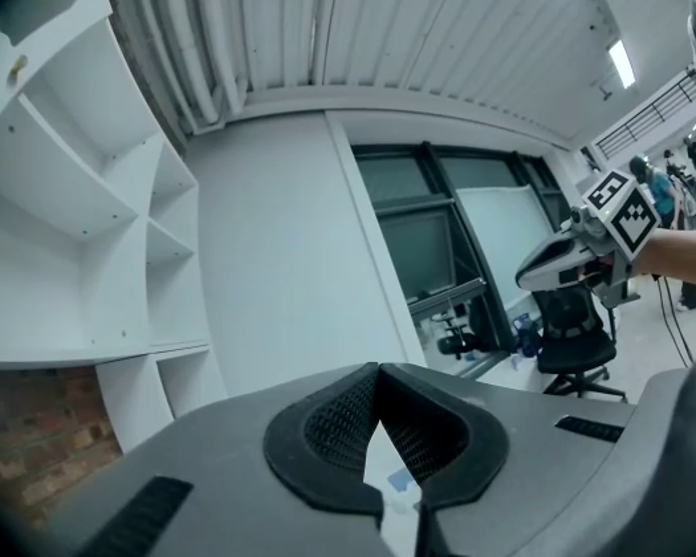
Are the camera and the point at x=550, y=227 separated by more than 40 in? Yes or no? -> yes
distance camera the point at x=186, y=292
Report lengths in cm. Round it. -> approximately 60 cm
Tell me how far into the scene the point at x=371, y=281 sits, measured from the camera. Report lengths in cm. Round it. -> approximately 103 cm
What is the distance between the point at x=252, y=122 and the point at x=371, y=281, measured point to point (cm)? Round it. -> approximately 136 cm
